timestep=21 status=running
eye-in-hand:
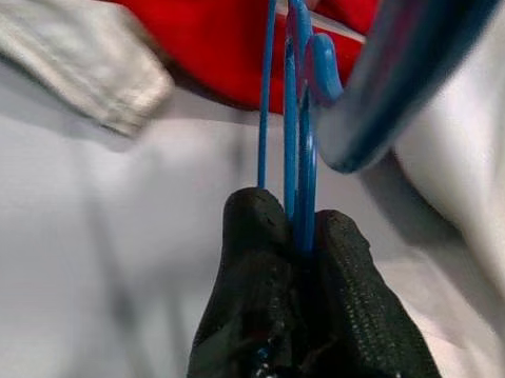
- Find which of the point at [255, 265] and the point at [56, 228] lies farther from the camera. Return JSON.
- {"result": "point at [56, 228]"}
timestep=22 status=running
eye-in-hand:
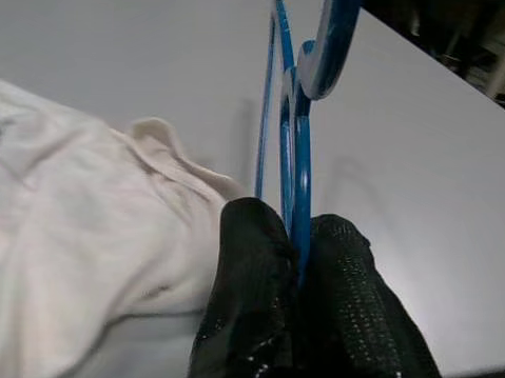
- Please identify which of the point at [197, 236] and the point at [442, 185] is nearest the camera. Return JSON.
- {"result": "point at [197, 236]"}
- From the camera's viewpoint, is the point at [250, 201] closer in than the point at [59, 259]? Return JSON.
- {"result": true}
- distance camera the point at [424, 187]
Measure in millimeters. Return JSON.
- {"result_mm": 287}
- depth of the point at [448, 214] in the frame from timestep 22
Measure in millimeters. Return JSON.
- {"result_mm": 265}
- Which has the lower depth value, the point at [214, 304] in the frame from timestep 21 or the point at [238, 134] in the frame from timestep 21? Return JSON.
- {"result": "point at [214, 304] in the frame from timestep 21"}
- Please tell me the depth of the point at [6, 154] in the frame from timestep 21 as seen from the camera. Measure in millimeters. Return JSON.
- {"result_mm": 182}
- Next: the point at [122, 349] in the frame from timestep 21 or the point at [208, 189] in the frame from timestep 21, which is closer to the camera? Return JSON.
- {"result": "point at [122, 349] in the frame from timestep 21"}
